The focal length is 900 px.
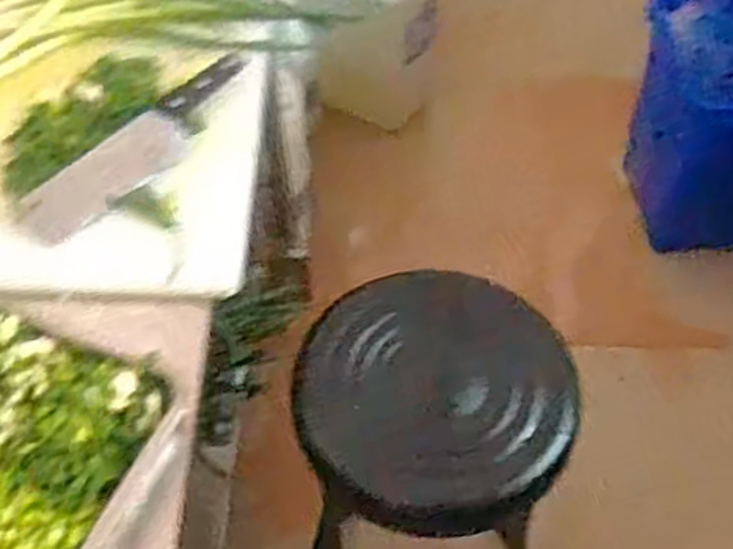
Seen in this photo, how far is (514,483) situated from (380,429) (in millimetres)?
152

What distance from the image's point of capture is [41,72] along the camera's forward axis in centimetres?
105.3

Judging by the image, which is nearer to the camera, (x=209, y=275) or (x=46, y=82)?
(x=209, y=275)

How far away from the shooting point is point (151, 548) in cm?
74.4

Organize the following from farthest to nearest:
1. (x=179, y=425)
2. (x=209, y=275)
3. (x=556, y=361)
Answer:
(x=556, y=361) → (x=209, y=275) → (x=179, y=425)

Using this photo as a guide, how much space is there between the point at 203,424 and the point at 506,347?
1.211ft

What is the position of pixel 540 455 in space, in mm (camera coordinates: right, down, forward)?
(181, 190, 939)

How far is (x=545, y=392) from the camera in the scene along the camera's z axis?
38.23 inches

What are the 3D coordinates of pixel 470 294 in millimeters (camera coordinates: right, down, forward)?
(118, 24, 1035)

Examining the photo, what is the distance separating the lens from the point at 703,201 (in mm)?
1875

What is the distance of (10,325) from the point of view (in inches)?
32.25

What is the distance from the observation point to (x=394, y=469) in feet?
3.094

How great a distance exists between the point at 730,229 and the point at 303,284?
0.865 metres

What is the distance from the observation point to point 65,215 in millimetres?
928

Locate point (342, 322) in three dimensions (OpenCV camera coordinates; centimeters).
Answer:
(-2.7, 5.6, 102.4)

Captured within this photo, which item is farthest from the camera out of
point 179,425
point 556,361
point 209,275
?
point 556,361

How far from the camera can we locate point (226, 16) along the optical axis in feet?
3.667

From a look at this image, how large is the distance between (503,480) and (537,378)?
0.398 ft

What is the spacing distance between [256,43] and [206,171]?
0.220m

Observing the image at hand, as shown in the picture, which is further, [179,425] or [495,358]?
[495,358]

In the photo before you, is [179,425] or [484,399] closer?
[179,425]

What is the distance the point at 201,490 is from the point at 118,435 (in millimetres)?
543

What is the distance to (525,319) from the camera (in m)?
1.014
